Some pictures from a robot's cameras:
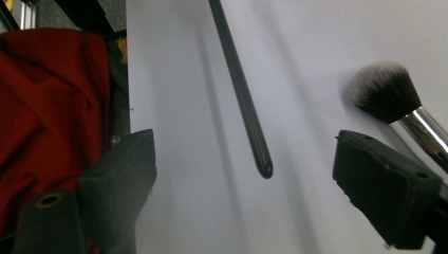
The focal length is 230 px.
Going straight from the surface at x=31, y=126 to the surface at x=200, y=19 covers 18.6 centimetres.
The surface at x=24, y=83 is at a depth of 21.4 centimetres.
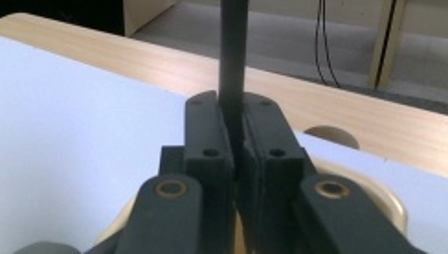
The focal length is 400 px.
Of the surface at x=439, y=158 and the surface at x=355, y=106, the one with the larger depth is the surface at x=355, y=106.
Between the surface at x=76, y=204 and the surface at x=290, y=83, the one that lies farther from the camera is the surface at x=290, y=83.
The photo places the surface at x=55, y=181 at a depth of 29.5 centimetres.
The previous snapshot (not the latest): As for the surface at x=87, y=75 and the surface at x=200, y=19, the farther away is the surface at x=87, y=75.
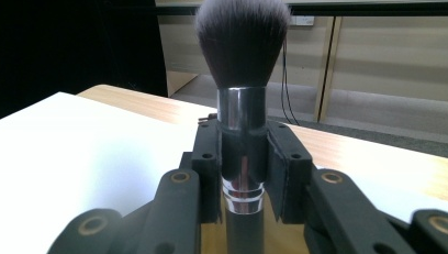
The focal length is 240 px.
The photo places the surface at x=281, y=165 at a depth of 7.9 centimetres.
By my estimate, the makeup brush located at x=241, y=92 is 8.6 centimetres from the camera.
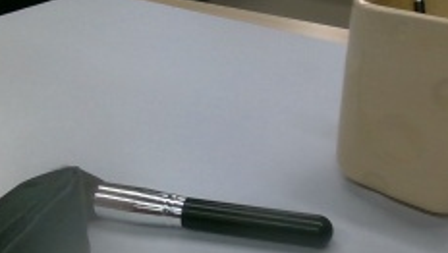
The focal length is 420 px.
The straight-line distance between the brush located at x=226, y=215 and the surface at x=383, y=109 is 9.8 centimetres.
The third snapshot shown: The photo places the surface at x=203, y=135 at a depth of 9.4 centimetres.
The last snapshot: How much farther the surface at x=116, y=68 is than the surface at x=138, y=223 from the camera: 18.3 centimetres.
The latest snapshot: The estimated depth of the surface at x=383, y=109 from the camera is 21.0 centimetres.
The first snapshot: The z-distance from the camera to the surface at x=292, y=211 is 14.7 centimetres.
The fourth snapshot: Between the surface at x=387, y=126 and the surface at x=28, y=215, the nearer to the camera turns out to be the surface at x=28, y=215.
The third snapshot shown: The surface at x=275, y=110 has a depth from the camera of 156.8 centimetres.
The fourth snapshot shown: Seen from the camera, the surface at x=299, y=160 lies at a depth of 27.7 centimetres.
